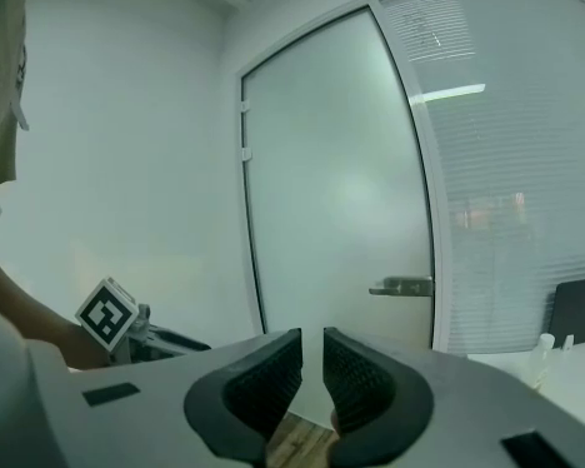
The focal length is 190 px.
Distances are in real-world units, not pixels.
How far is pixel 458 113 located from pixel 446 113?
37 mm

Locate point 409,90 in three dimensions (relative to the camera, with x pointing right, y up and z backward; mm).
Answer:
(390, 497, -485)

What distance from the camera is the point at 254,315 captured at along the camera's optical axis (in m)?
0.998

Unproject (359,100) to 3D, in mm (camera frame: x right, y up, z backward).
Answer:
(242, 505, -599)

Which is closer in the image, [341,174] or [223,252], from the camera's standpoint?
[341,174]

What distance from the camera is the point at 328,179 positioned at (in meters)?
0.702

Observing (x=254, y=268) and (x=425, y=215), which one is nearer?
(x=425, y=215)

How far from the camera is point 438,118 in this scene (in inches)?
17.58

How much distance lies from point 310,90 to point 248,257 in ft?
2.827

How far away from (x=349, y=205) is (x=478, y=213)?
42.6cm

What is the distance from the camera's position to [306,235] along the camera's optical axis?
0.774 metres

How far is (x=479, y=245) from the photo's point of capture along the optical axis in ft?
1.349

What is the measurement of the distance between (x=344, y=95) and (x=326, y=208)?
46.1cm

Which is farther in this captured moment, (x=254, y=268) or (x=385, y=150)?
(x=254, y=268)

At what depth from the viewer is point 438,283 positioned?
0.488m

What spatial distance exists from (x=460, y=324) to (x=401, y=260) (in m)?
0.301

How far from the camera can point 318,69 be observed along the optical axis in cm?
68.7

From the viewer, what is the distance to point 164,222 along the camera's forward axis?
2.547ft

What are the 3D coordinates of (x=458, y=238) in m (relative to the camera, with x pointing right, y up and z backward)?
(0.499, -0.013, -0.451)

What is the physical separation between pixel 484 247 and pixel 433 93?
52.7cm

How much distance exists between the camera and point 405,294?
0.552 m
